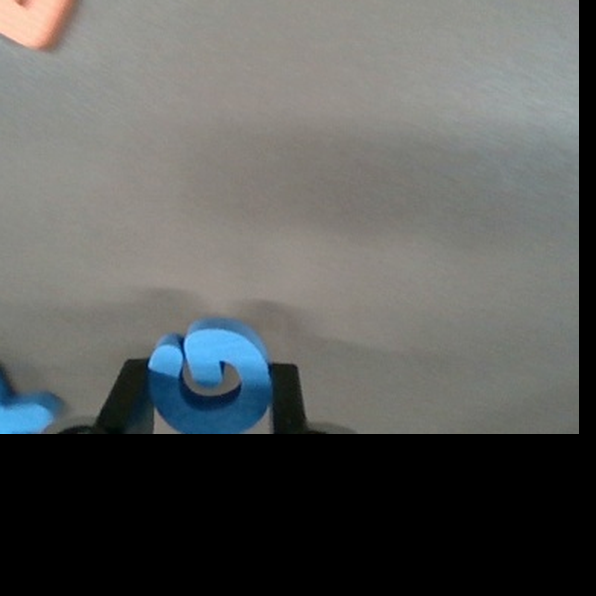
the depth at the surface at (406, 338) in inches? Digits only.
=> 7.4
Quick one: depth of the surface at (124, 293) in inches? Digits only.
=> 7.1
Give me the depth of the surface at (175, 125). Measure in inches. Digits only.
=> 6.7
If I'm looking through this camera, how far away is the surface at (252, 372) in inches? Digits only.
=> 5.8
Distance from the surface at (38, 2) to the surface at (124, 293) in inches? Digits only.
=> 3.5
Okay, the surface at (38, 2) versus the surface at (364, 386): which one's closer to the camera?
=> surface at (38, 2)
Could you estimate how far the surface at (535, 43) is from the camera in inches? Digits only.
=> 6.9
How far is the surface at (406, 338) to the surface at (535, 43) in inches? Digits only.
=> 3.8
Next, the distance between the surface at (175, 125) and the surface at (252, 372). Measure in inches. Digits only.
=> 2.9
